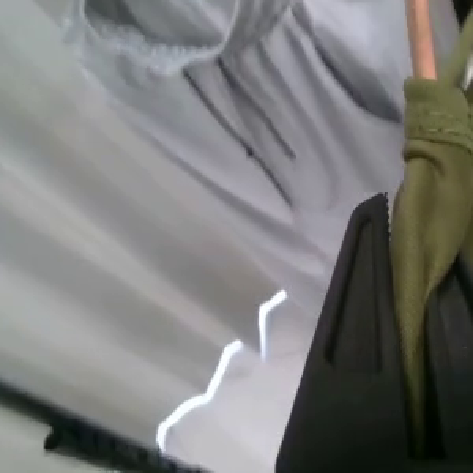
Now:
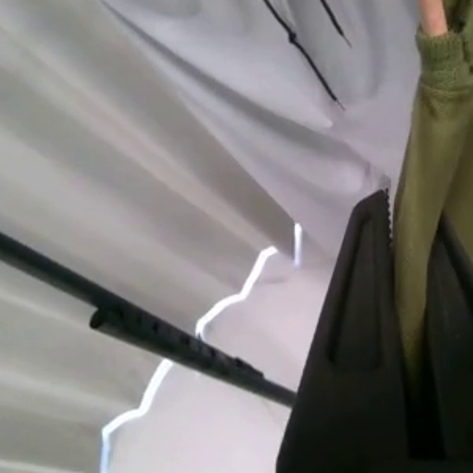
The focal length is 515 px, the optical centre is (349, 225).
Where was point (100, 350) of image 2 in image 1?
[48, 462]
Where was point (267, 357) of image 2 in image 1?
[231, 460]
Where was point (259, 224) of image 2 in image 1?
[222, 318]
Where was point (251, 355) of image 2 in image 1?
[213, 461]
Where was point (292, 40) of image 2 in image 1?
[251, 154]
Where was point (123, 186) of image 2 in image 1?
[81, 287]
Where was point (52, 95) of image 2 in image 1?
[12, 200]
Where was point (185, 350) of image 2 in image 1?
[143, 466]
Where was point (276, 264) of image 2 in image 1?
[242, 358]
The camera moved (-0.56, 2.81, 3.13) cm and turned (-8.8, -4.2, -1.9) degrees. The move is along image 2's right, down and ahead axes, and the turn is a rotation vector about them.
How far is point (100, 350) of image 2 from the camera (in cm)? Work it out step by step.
Match in image 1: (48, 462)
Lens distortion: small
With the camera's turn undone = (48, 462) rotated by (8.8, 4.2, 1.9) degrees = (105, 357)
Shift in y = 357 − 350 = 7 px, too small to triangulate
Estimated depth ≈ 126.9 cm
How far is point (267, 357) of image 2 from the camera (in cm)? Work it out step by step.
Match in image 1: (231, 460)
Lens distortion: small
With the camera's turn undone = (231, 460) rotated by (8.8, 4.2, 1.9) degrees = (270, 364)
Shift in y = 364 − 357 = 7 px, too small to triangulate
Estimated depth ≈ 134.1 cm
